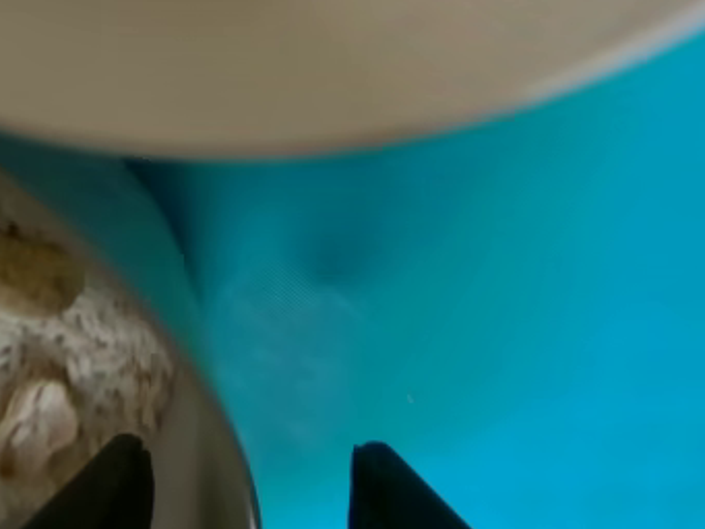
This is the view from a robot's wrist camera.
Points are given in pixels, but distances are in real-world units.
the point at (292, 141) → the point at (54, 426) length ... 0.09 m
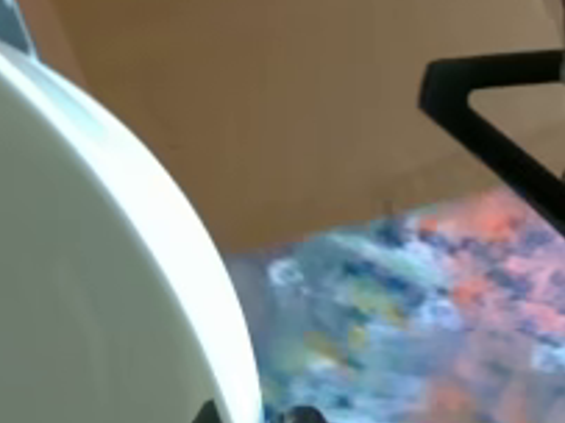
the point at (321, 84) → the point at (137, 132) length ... 0.18 m
